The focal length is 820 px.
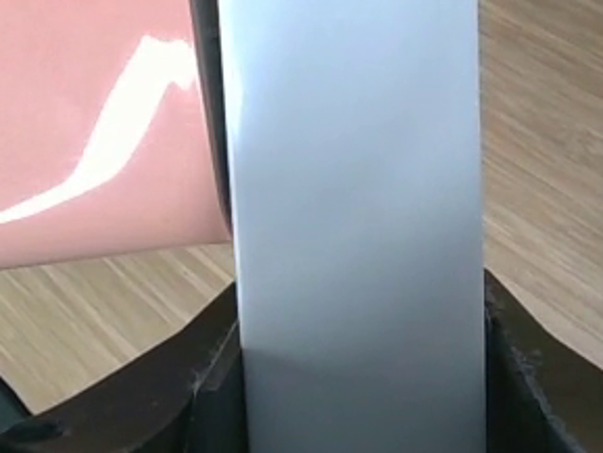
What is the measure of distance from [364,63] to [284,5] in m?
0.012

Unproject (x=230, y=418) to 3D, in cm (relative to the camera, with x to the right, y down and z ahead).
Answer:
(-0.8, 2.2, 9.9)

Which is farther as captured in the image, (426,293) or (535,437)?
(426,293)

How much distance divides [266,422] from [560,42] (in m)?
0.201

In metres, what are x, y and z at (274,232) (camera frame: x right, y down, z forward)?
(-0.003, 0.001, 0.103)

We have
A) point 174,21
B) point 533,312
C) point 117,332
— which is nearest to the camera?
point 174,21

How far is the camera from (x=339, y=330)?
10.3 cm

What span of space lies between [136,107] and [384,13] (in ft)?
0.105

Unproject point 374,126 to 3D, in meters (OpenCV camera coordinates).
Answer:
(0.009, -0.012, 0.099)

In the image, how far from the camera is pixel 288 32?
9.8cm

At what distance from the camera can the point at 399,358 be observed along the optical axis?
102 mm

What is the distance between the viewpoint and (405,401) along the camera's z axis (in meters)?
0.103

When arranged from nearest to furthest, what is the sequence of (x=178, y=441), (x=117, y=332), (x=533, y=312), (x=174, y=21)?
(x=178, y=441), (x=174, y=21), (x=533, y=312), (x=117, y=332)

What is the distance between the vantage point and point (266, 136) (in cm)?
10.0

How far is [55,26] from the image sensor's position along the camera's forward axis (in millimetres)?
100

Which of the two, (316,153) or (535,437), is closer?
(535,437)

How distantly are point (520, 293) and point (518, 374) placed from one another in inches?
7.41

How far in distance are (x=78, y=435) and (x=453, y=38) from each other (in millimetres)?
60

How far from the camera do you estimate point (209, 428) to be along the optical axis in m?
0.088

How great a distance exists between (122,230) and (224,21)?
0.029m

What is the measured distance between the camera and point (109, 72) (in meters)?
0.100

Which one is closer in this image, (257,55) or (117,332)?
(257,55)

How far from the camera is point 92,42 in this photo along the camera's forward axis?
0.326 feet
